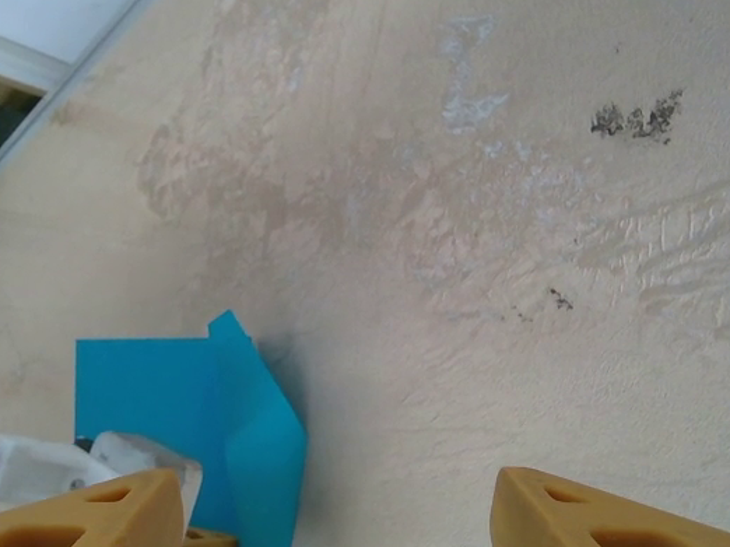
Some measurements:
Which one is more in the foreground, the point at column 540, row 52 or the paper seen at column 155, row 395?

The point at column 540, row 52.

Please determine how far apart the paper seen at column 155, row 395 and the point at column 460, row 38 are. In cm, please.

~24.4 centimeters.

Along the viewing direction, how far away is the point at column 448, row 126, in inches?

~10.6 inches.

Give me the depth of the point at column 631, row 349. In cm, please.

~21.0 centimeters.

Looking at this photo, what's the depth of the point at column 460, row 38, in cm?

~27.0 centimeters.

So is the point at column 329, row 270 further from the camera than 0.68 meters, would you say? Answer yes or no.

No.

